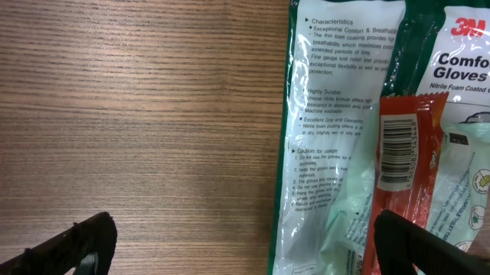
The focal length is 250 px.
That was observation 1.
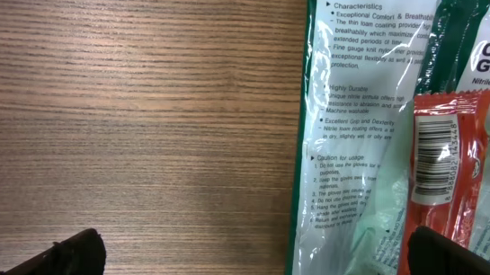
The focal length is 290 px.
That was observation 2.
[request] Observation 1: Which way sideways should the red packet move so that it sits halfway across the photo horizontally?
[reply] left
